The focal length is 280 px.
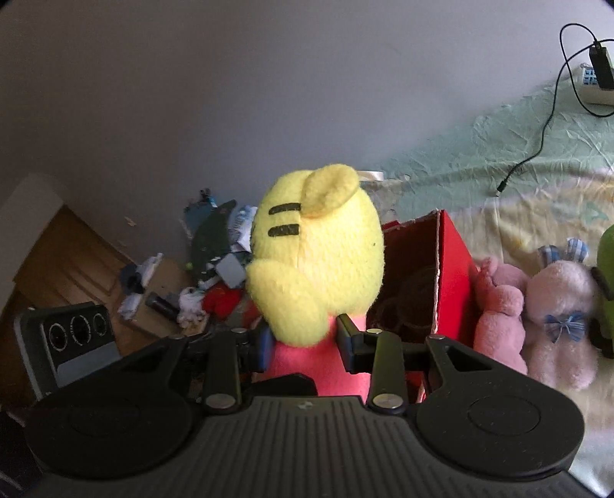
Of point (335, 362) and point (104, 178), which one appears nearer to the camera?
point (335, 362)

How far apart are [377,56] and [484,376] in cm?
61.0

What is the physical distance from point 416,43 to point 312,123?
33.6cm

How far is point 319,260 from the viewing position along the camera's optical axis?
0.441ft

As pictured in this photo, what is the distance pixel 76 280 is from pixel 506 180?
3001 mm

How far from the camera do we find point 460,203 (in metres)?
0.395

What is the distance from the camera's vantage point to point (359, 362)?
0.096m

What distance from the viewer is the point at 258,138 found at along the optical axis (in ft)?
2.555

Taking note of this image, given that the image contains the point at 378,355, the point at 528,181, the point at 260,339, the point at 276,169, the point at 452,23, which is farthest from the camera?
the point at 276,169

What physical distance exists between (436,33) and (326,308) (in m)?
0.563

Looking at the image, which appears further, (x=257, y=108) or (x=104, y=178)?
(x=104, y=178)

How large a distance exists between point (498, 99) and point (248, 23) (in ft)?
1.867

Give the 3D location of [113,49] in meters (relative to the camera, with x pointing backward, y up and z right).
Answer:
(-0.612, 0.661, -0.640)

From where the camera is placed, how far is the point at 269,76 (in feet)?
1.984

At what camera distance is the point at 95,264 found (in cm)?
218.3

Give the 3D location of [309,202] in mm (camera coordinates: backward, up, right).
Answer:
(-141, 23, 1)

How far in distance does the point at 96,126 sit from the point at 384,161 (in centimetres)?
124.2

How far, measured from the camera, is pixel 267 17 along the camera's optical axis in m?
0.474

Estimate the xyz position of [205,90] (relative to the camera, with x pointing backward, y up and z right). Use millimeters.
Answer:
(-690, 445, -287)

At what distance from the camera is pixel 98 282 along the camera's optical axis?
2175 millimetres

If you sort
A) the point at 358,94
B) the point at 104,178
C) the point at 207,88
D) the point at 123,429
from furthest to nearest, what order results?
the point at 104,178
the point at 207,88
the point at 358,94
the point at 123,429

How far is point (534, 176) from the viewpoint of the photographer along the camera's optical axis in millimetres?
301
